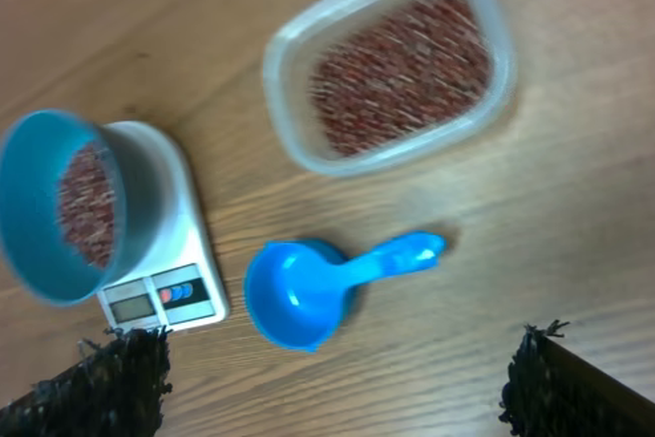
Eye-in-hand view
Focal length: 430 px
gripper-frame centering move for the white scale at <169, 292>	Left 178 millimeters / down 197 millimeters
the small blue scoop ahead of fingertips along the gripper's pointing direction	237 millimeters
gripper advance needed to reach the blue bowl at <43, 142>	312 millimeters
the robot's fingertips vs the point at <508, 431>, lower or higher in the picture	Higher
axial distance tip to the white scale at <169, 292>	280 millimeters
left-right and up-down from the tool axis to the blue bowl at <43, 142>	Left 286 millimeters / down 50 millimeters
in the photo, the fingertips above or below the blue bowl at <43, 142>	Below
